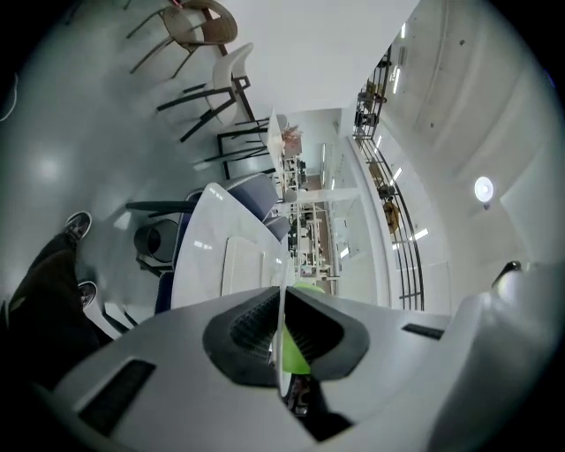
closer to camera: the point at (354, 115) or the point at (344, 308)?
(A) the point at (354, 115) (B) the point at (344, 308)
(B)
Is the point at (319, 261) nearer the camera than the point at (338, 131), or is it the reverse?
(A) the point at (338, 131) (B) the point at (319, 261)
(B)
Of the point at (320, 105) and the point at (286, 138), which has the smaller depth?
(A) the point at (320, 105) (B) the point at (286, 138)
(B)
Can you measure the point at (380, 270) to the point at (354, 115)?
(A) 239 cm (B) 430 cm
(B)
